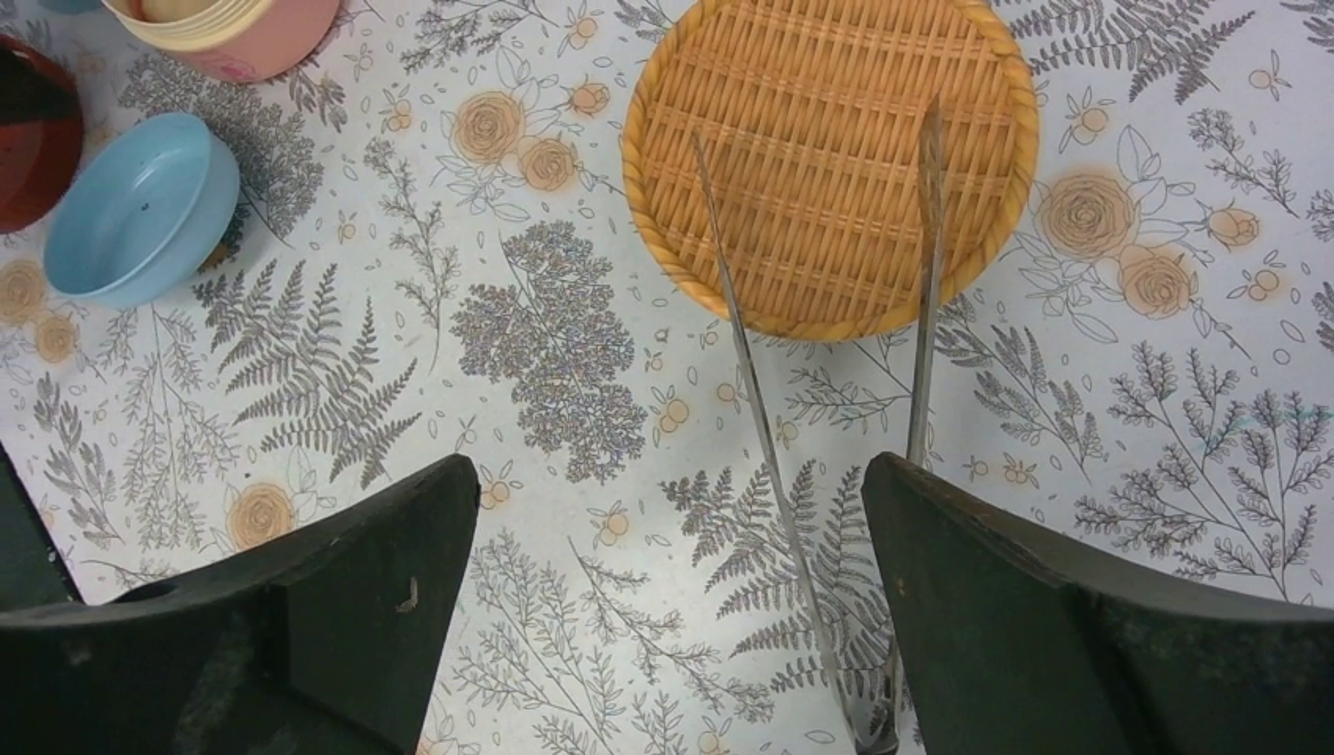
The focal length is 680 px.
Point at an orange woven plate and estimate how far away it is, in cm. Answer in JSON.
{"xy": [798, 79], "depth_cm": 31.5}
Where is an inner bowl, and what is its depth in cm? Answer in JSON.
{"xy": [131, 197], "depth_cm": 38.2}
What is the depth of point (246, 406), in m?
0.363
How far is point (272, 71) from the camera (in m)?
0.368
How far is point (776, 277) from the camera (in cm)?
30.3
